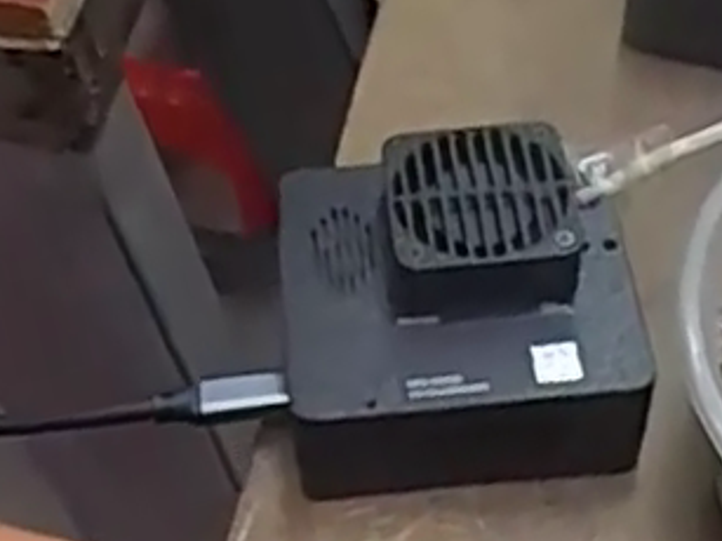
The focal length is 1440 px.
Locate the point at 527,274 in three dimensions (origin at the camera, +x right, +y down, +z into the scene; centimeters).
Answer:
(3.6, 0.1, 30.7)

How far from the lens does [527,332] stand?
1.012 feet

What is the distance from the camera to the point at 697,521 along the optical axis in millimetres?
314

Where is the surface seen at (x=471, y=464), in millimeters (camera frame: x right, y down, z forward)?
(25, 44, 320)

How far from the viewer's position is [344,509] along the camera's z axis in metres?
0.32

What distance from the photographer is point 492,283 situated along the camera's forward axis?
1.008 feet

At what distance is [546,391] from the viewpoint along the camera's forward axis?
0.30m

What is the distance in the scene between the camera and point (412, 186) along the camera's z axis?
12.53 inches

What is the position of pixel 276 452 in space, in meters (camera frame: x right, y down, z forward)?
(-0.019, 0.041, 0.325)

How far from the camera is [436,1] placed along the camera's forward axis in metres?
0.43

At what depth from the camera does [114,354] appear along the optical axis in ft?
2.26

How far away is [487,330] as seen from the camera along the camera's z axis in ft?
1.01
